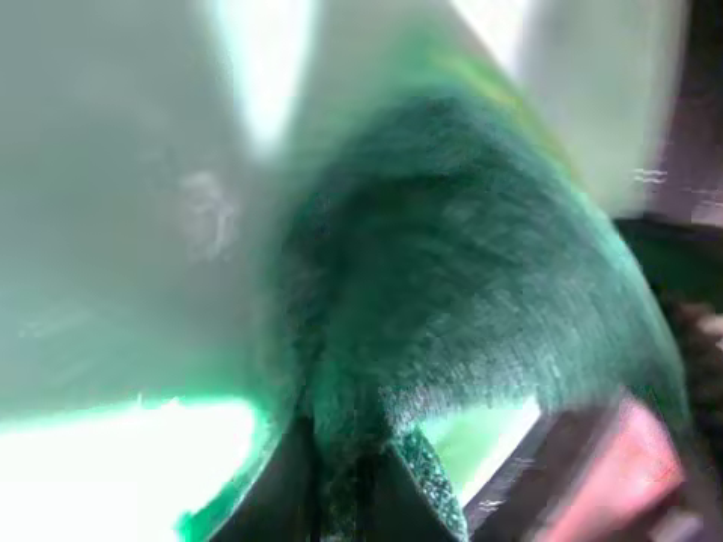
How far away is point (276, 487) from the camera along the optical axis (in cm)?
6.5

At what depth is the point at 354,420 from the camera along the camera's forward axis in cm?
8.5

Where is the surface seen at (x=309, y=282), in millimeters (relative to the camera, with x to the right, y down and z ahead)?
(-11, 2, 102)

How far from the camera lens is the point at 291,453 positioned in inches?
2.96

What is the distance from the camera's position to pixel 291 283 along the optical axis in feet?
0.33

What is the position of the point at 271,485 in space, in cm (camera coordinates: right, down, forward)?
(-1.2, 2.9, 6.5)

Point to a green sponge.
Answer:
(451, 301)

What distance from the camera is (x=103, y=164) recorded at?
7.2 cm

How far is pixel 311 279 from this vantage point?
102 millimetres

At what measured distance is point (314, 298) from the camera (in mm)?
102

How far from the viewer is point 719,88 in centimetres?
18.4
